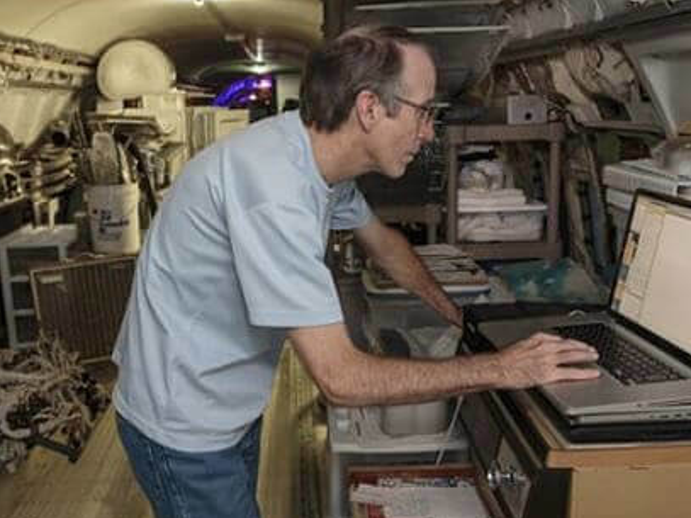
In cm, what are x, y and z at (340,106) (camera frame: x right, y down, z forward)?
(-1, -28, 135)

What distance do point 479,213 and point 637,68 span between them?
0.70m

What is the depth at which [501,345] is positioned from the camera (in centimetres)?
154

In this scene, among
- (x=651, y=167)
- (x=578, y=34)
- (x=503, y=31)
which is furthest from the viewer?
(x=503, y=31)

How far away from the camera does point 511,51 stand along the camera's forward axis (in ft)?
9.44

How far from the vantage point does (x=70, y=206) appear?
6067 millimetres

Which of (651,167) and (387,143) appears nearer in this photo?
(387,143)

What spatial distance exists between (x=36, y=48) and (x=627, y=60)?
4104 mm

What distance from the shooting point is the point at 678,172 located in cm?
155

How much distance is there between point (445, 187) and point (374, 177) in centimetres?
26

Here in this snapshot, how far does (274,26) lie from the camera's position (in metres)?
6.87

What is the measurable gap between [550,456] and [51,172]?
511 centimetres

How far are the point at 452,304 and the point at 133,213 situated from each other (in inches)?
122

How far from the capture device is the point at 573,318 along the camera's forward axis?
65.5 inches

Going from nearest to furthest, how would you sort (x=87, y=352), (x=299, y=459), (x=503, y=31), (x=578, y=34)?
(x=578, y=34) < (x=503, y=31) < (x=299, y=459) < (x=87, y=352)

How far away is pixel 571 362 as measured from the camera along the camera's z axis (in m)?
1.28

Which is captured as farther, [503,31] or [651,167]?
[503,31]

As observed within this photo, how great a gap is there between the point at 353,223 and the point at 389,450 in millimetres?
568

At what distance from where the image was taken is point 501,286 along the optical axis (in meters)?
2.32

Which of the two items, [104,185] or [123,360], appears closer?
[123,360]

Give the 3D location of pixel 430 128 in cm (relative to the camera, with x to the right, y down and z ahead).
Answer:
(17, -26, 149)

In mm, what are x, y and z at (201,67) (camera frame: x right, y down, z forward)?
(-2042, -2715, 10377)

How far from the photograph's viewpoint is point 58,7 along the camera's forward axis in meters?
4.48
